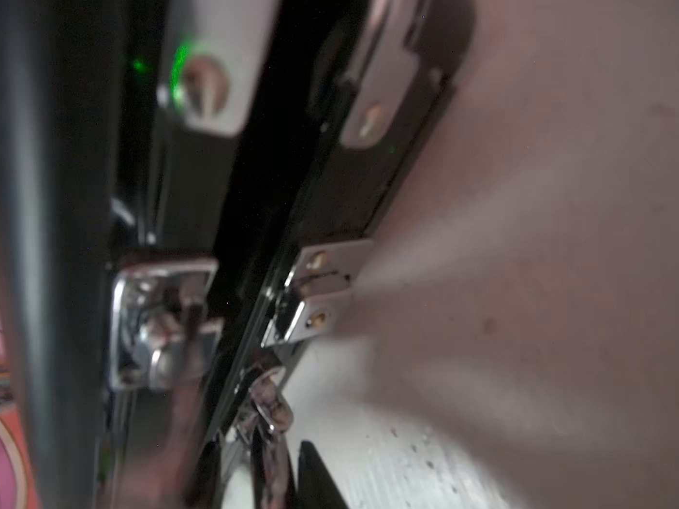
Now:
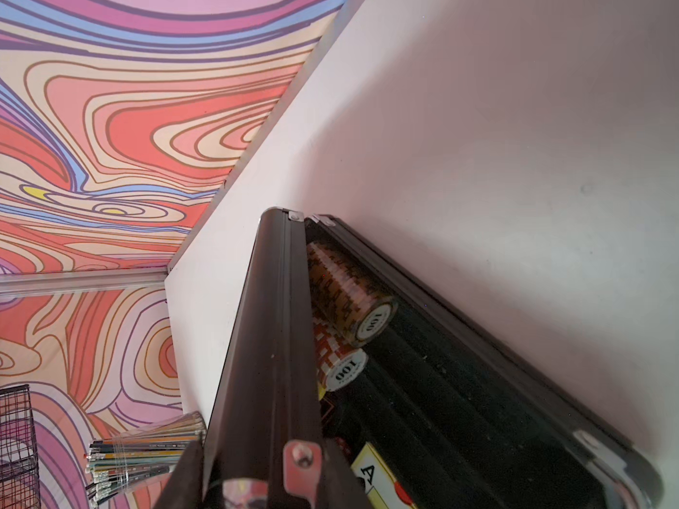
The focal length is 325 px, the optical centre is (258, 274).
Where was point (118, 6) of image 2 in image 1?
out of view
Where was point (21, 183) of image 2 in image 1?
out of view
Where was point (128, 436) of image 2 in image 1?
out of view
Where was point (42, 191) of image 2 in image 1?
out of view
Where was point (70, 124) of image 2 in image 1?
out of view
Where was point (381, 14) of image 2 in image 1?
out of view
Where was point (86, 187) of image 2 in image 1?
out of view
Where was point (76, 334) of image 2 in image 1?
out of view
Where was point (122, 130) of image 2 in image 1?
out of view
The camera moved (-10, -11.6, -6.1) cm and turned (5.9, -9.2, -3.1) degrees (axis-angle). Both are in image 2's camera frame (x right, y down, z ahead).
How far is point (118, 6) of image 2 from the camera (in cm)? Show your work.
In image 1: out of view, so can't triangulate
Depth by eye: about 25.1 cm
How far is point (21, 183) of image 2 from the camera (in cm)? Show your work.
In image 1: out of view, so can't triangulate
Depth by eye: about 42.3 cm
